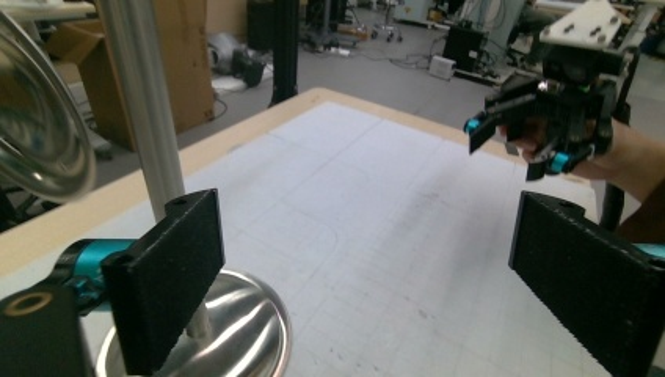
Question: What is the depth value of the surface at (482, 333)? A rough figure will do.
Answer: 32 centimeters

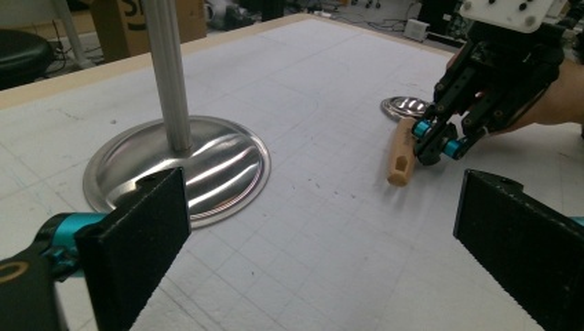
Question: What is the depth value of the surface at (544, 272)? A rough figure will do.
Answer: 6 centimeters

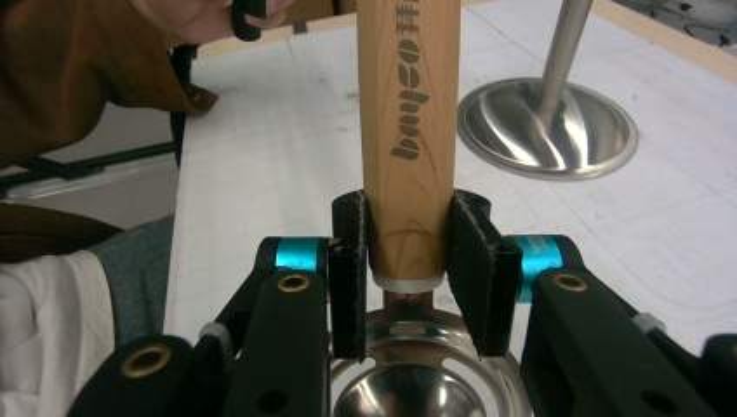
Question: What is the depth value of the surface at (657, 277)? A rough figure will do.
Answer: 22 centimeters

